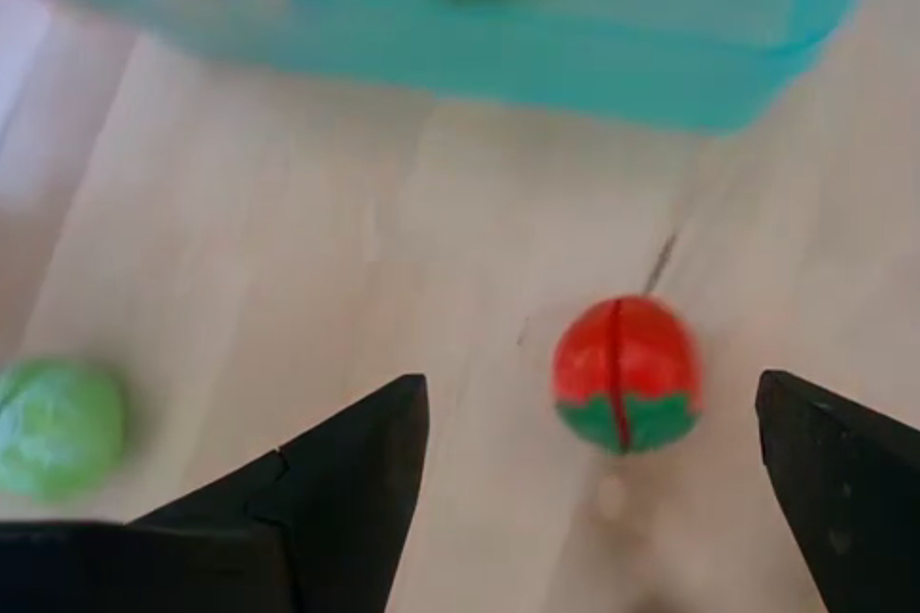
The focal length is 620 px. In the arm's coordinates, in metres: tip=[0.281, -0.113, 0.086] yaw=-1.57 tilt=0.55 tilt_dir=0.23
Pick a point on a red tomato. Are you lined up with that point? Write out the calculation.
Red tomato: at (623, 375)
Going straight down, the gripper lands at: (590, 407)
Offset right in the picture ≈ 0.009 m
Offset up in the picture ≈ 0.008 m
Picture right, in the arm's axes = (cos(yaw), sin(yaw)) = (cos(-1.57), sin(-1.57)) = (0.001, -1.000)
Picture up, in the arm's axes = (-sin(yaw), cos(yaw)) = (1.000, 0.001)
Move = offset right * picture right + offset up * picture up = 0.009 * (0.001, -1.000) + 0.008 * (1.000, 0.001) = (0.008, -0.009) m
Target = tip + move = (0.281, -0.113) + (0.008, -0.009) = (0.289, -0.122) m
Length of the move = sqrt(0.008^2 + (-0.009)^2) = 0.012 m
Lined up (within 0.02 m)? 0.012 < 0.02, so yes
